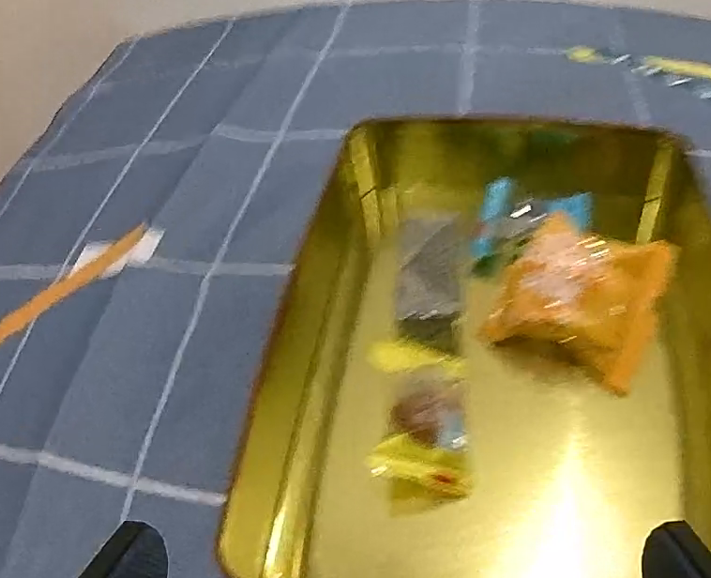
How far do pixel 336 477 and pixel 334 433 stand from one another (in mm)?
20

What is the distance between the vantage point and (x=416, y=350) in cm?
23.3

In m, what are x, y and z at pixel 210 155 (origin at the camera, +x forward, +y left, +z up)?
(0.385, 0.100, 0.093)

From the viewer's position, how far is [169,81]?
49.9cm

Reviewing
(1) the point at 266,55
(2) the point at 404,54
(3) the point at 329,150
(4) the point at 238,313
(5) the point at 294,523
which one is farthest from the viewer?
(1) the point at 266,55

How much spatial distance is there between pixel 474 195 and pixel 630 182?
0.087 meters

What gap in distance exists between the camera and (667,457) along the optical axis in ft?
0.657

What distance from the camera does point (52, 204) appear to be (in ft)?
1.330

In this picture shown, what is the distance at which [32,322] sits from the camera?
324mm

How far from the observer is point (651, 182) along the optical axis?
0.921ft

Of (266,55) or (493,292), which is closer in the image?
(493,292)

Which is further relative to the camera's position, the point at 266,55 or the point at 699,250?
the point at 266,55

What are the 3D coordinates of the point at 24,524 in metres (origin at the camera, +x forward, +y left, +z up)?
(0.227, 0.161, -0.105)

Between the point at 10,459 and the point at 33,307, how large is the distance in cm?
10.8

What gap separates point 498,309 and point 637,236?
0.310 ft

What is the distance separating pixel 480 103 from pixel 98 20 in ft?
1.627

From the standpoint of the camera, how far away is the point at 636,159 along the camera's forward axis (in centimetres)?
27.3

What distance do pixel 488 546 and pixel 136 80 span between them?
0.518m

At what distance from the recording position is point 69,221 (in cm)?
38.3

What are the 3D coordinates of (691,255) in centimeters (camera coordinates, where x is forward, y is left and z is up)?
(23.9, -15.7, 2.0)

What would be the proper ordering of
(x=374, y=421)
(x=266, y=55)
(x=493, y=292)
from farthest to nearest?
(x=266, y=55) > (x=493, y=292) > (x=374, y=421)

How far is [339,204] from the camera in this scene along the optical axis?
0.921 ft

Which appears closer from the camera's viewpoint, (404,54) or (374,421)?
(374,421)
